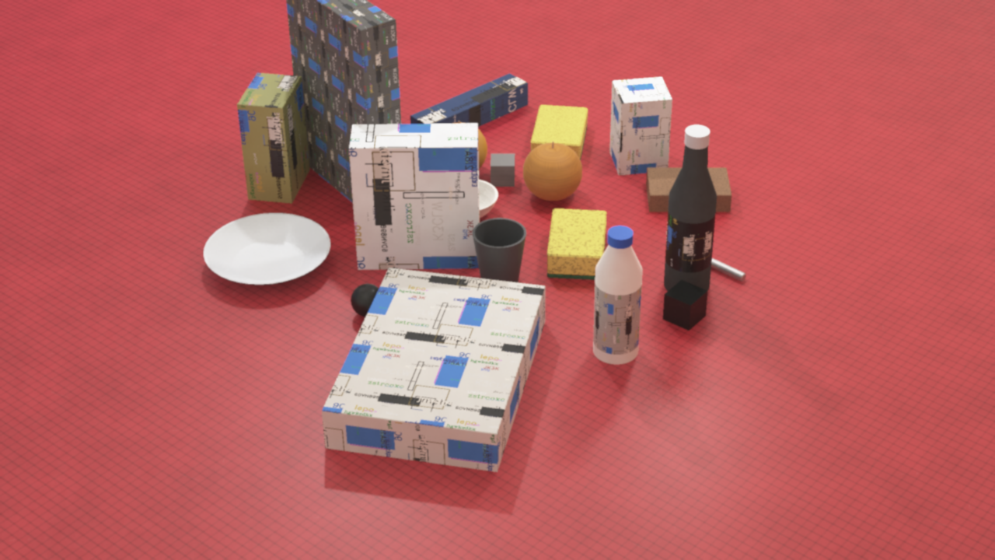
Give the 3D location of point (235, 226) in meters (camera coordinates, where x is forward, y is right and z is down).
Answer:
(2.194, -0.357, -0.072)

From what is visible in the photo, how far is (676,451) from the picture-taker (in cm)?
184.4

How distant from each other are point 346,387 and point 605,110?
0.815 meters

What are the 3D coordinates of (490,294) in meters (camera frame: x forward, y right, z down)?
(1.999, -0.009, 0.018)

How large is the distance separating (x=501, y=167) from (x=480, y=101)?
0.181m

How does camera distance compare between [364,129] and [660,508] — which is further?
[364,129]

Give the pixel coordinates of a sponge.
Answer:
(560, 127)

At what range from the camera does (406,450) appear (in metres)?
1.829

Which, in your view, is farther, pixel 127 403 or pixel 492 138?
pixel 492 138

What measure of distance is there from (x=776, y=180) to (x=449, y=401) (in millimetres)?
723

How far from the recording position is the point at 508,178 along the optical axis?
2302 millimetres

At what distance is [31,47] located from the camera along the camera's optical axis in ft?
8.778

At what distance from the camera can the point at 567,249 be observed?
2.112m

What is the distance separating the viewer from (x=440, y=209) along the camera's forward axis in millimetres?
2089

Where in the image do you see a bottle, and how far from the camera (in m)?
(691, 215), 2.012 m

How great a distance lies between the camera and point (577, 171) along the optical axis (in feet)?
7.364

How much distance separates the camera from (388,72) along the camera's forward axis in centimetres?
213.2

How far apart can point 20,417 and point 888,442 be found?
101.3 centimetres

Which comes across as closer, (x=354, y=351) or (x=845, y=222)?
(x=354, y=351)
